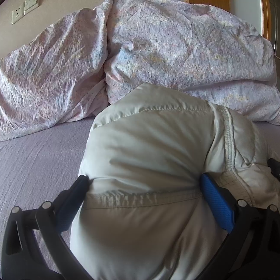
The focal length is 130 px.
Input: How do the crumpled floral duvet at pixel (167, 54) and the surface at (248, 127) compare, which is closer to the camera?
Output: surface at (248, 127)
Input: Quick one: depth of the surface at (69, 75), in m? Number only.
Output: 0.238
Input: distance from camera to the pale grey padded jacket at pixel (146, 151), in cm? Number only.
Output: 9.5
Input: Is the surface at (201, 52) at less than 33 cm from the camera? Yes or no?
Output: Yes
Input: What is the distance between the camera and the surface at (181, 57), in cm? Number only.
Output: 22.8
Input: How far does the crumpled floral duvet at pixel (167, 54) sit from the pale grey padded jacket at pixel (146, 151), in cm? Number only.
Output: 24.2
